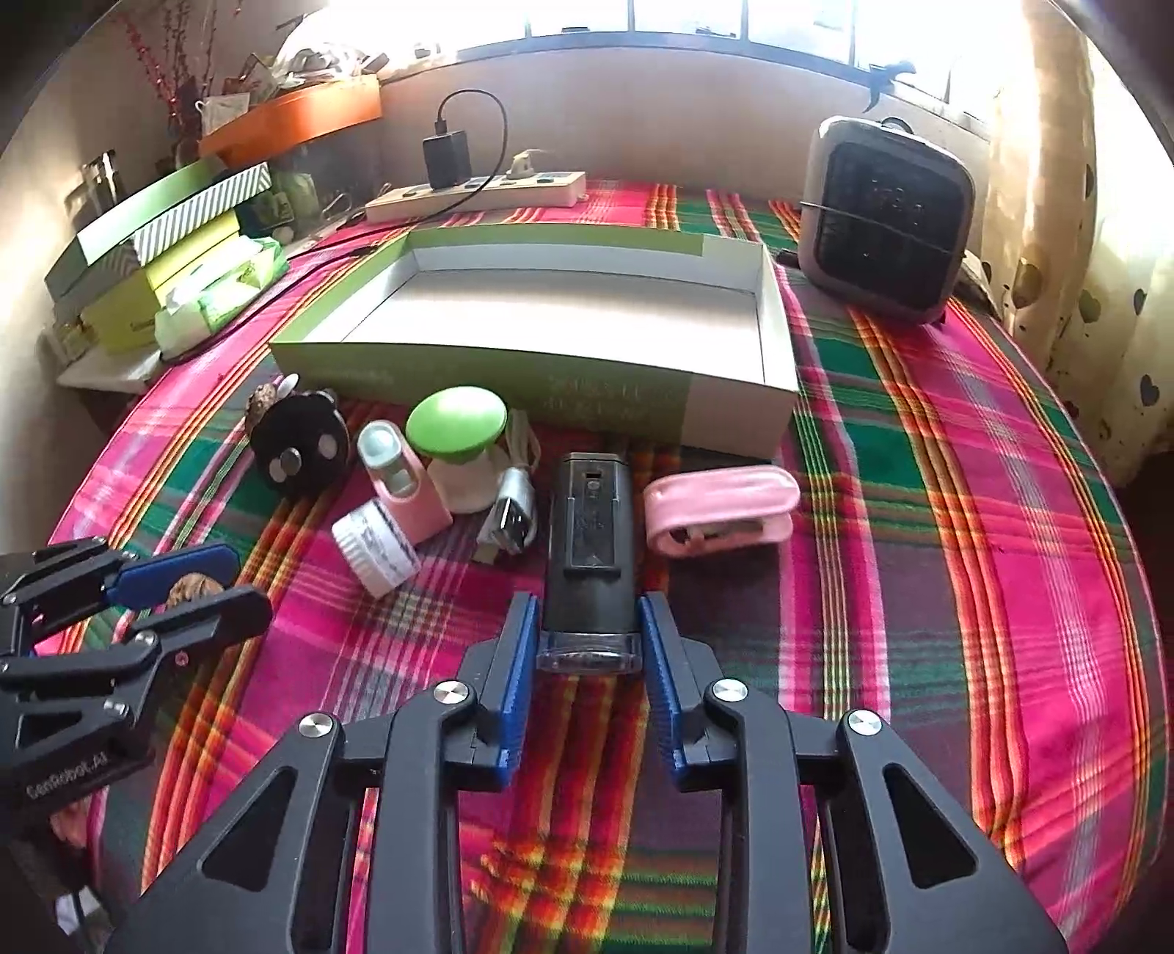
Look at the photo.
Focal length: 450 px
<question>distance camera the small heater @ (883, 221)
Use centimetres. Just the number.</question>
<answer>19.5</answer>
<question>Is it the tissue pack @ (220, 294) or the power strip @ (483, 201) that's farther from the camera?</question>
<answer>power strip</answer>
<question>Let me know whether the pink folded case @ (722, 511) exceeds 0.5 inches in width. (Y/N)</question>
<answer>Y</answer>
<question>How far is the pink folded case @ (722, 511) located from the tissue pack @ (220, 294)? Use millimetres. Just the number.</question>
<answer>412</answer>
